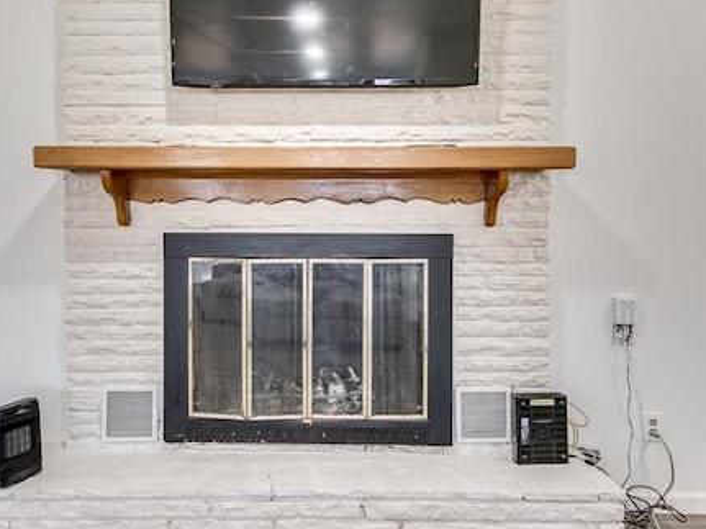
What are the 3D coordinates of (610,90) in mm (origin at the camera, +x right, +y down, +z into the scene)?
(1014, -690, 2497)

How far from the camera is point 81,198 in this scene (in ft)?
7.75

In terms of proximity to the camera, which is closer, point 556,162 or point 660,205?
point 556,162

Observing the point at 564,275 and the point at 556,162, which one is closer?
the point at 556,162

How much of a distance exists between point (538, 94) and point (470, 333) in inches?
37.9

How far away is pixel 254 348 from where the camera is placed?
243cm

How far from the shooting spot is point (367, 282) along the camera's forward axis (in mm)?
2445

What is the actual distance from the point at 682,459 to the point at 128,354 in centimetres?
222

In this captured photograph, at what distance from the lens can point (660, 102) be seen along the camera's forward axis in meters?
2.51

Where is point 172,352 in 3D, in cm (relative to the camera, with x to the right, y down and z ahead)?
(-70, 34, 239)

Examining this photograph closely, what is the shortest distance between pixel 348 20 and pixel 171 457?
175 centimetres

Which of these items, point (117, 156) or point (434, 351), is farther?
point (434, 351)

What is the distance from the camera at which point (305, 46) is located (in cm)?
224

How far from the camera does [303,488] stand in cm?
212

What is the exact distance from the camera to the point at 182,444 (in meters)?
2.41

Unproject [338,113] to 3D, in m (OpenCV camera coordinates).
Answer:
(-0.06, -0.59, 2.38)

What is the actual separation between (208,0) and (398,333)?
57.0 inches

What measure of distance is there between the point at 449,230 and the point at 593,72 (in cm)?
85

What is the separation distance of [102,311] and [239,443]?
74cm

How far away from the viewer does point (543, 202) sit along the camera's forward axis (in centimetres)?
247

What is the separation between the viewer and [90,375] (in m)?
2.39
